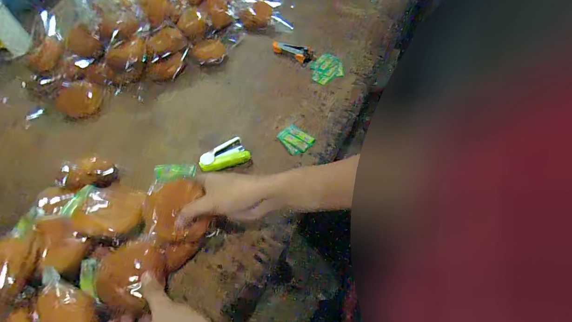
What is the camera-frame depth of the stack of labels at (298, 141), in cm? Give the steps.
Edge pixels: (283, 128), (306, 151)
Physical span across the line of sight ≈ 6.0 cm
Span in the image = √((306 - 283)² + (151 - 128)²) = 33 px
Focal length ≈ 280 px
Depth = focal length · physical span / span in the image = 280 · 6.0 / 33 = 50.9 cm
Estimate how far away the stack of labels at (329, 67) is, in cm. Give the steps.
Edge pixels: (310, 68), (343, 68)
Physical span across the line of sight ≈ 7.6 cm
Span in the image = 343 - 310 = 33 px
Depth = focal length · physical span / span in the image = 280 · 7.6 / 33 = 64.5 cm
